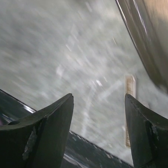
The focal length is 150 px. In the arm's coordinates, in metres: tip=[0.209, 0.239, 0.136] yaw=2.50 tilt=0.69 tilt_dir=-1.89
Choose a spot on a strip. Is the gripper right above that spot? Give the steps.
Strip: at (130, 86)
Spot straight below the gripper: (119, 72)
Gap right in the image ≈ 0.021 m
Gap up in the image ≈ -0.025 m
Image right, in the arm's axes = (cos(yaw), sin(yaw)) = (cos(2.50), sin(2.50)) = (-0.801, 0.598)
Image up, in the arm's axes = (-sin(yaw), cos(yaw)) = (-0.598, -0.801)
Move = gap right × image right + gap up × image up = 0.021 × (-0.801, 0.598) + (-0.025) × (-0.598, -0.801) = (-0.002, 0.033) m
Goal = tip + move = (0.209, 0.239) + (-0.002, 0.033) = (0.207, 0.272) m
Distance to move = √((-0.002)² + 0.033²) = 0.033 m
Lined up (within 0.02 m)? 0.033 ≥ 0.02, so no
